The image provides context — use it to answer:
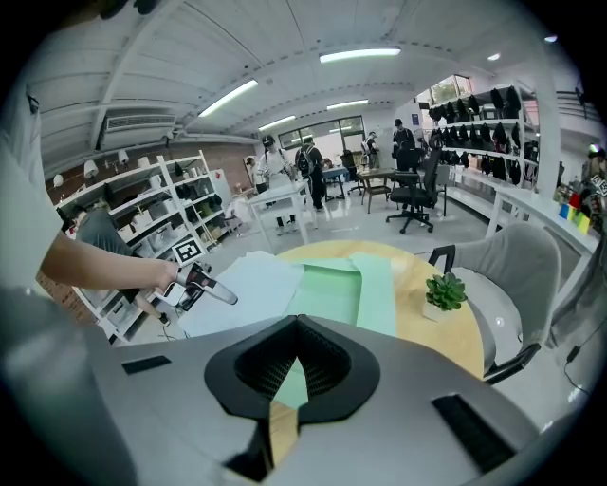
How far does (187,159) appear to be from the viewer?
2059mm

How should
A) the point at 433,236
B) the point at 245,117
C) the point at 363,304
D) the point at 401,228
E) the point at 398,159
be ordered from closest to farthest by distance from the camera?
the point at 363,304, the point at 433,236, the point at 401,228, the point at 398,159, the point at 245,117

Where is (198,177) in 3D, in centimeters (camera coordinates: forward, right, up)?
(235.4, -203.0, 136.3)

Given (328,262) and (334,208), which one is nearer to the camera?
(328,262)

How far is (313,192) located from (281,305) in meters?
2.763

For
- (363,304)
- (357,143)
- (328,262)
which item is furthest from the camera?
(357,143)

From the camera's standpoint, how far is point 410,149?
1.856m

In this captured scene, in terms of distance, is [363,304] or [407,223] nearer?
[363,304]

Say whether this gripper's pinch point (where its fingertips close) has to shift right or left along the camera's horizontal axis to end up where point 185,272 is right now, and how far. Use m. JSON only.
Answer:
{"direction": "left", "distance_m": 0.238}

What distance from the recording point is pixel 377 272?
0.292m

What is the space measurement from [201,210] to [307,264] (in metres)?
3.063

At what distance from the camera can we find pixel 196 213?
2217 millimetres

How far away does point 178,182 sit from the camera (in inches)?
76.73

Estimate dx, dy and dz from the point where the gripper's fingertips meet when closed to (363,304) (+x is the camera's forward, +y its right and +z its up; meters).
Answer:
(0.136, 0.122, -0.054)

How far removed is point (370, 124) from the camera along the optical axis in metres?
3.888

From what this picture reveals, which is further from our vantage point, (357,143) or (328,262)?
(357,143)

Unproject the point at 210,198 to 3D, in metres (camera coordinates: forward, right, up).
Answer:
(2.714, -1.945, 1.002)

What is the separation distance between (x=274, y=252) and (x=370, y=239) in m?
1.277

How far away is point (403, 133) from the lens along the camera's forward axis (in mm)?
2437

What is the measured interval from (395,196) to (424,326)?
1747 mm

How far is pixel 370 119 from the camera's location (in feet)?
12.434

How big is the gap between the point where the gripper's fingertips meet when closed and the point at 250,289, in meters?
0.262

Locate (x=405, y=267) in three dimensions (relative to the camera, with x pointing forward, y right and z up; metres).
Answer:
(0.320, 0.267, -0.055)

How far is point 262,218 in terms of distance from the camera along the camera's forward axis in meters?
1.643

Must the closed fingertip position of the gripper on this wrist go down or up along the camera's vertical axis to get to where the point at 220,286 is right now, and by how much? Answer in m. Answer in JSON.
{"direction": "down", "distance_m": 0.037}

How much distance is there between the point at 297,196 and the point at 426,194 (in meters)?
1.583

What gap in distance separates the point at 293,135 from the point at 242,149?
195.2 centimetres
